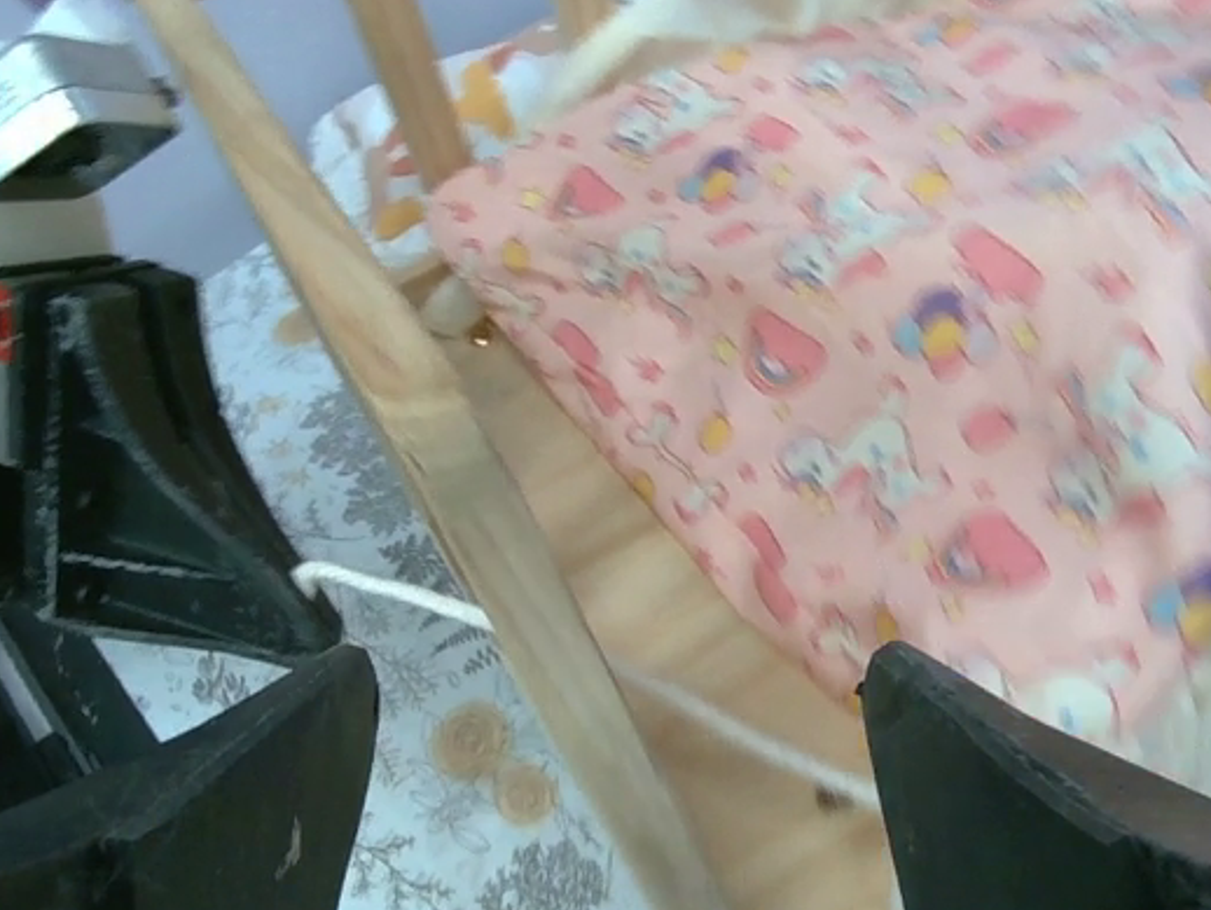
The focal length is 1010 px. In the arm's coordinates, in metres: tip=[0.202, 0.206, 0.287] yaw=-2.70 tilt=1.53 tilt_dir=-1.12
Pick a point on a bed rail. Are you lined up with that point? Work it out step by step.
Bed rail: pixel (398, 370)
Where the gripper would land if it went straight down: (729, 895)
Error right in the picture ≈ -0.038 m
Error up in the picture ≈ 0.058 m
Picture right, in the arm's axes = (cos(yaw), sin(yaw)) = (cos(-2.70), sin(-2.70)) = (-0.904, -0.427)
Picture up, in the arm's axes = (-sin(yaw), cos(yaw)) = (0.427, -0.904)
Move = error right × picture right + error up × picture up = -0.038 × (-0.904, -0.427) + 0.058 × (0.427, -0.904) = (0.059, -0.036) m
New position = tip + move = (0.202, 0.206) + (0.059, -0.036) = (0.261, 0.170) m
Length of the move = √(0.059² + (-0.036)²) = 0.069 m
Lined up (within 0.02 m)? 0.069 ≥ 0.02, so no
